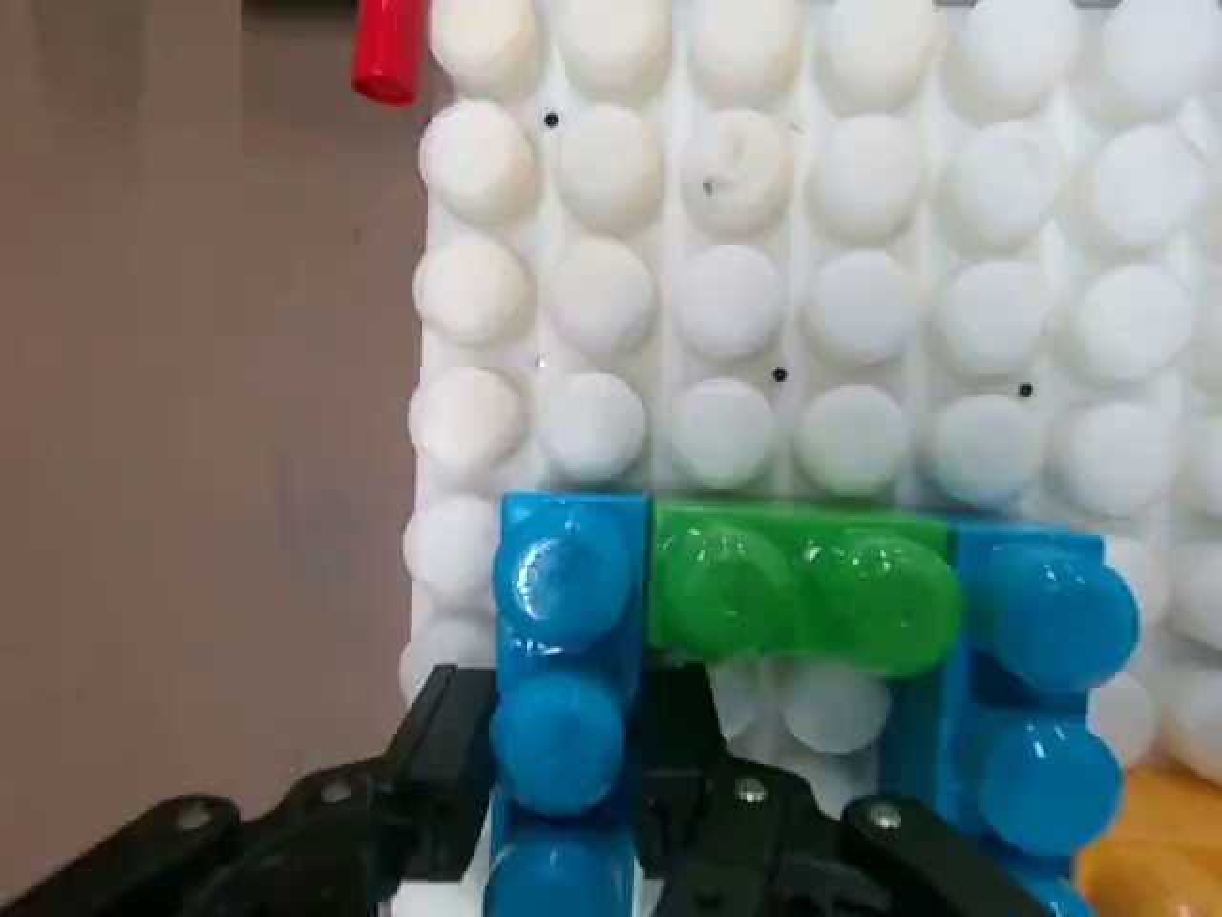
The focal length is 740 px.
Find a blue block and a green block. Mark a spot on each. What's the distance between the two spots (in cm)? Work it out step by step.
Blue block: pixel (556, 631), depth ≈ 12.5 cm
Green block: pixel (800, 585), depth ≈ 14.6 cm
Offset in the image plane ≈ 4.7 cm
Depth offset = 14.6 − 12.5 = 2.1 cm
Distance = √(offset in the image plane² + depth offset²) = √(4.7² + 2.1²) = 5.1 cm
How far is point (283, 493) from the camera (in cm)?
22.1
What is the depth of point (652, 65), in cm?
17.5
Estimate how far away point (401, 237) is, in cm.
21.4
